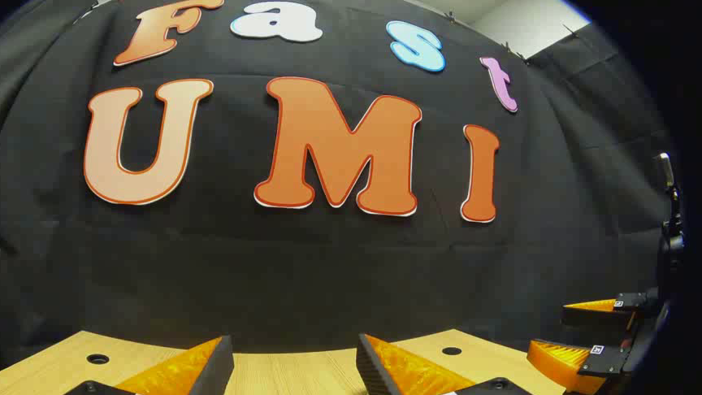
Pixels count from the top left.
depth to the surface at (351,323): 494 mm.
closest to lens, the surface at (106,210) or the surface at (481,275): The surface at (106,210).
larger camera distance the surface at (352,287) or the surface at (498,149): The surface at (498,149).
